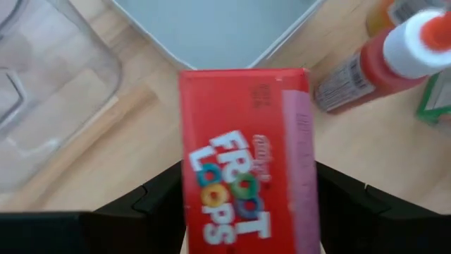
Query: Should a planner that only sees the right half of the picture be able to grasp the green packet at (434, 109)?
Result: yes
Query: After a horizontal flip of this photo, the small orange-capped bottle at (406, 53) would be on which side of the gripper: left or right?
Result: left
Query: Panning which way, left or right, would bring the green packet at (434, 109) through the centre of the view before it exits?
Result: right
